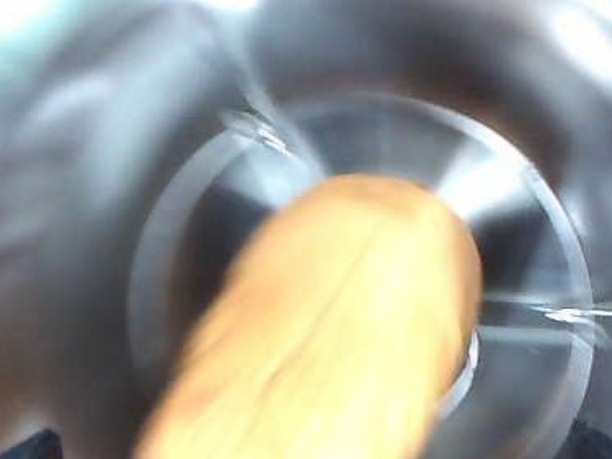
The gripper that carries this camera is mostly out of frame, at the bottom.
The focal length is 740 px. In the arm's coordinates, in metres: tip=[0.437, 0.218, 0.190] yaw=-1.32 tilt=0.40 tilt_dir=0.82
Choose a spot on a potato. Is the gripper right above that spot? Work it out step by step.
Potato: pixel (289, 425)
Where the gripper would land: (339, 428)
Error right in the picture ~ -0.009 m
Error up in the picture ~ 0.000 m
Picture right, in the arm's axes = (cos(yaw), sin(yaw)) = (cos(-1.32), sin(-1.32)) = (0.248, -0.969)
Picture up, in the arm's axes = (-sin(yaw), cos(yaw)) = (0.969, 0.248)
Move = error right * picture right + error up * picture up = -0.009 * (0.248, -0.969) + 0.000 * (0.969, 0.248) = (-0.002, 0.009) m
Goal = tip + move = (0.437, 0.218) + (-0.002, 0.009) = (0.435, 0.227) m
Distance to move = sqrt((-0.002)**2 + 0.009**2) = 0.009 m
Lined up (within 0.02 m)? 0.009 < 0.02, so yes
